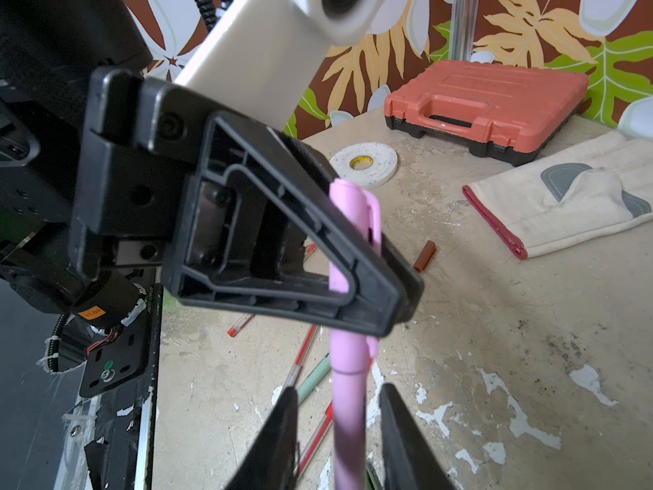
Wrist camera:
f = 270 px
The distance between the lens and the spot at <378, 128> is 553 mm.
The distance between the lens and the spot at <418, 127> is 479 mm.
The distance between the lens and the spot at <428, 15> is 581 mm.
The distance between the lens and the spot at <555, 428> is 208 mm.
